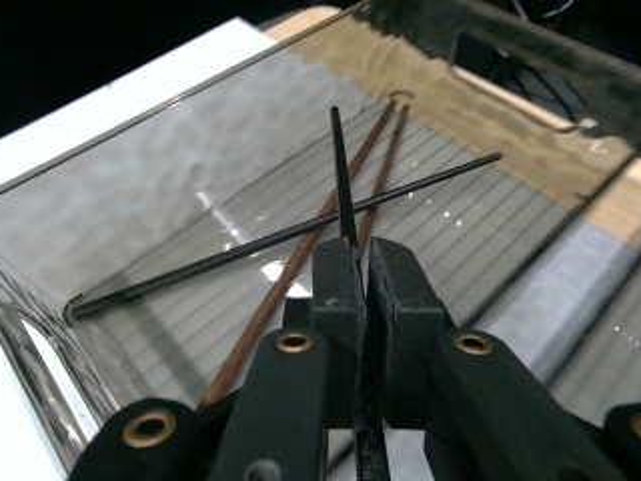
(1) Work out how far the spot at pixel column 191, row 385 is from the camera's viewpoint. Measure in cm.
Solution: 19.3 centimeters
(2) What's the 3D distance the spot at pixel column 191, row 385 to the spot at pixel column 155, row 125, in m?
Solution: 0.118 meters
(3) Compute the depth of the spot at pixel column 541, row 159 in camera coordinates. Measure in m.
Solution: 0.254 meters
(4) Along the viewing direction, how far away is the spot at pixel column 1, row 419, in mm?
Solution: 188 millimeters
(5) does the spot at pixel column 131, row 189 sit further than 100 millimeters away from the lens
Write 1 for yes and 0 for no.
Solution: 1
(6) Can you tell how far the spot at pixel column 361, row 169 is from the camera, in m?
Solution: 0.264 meters
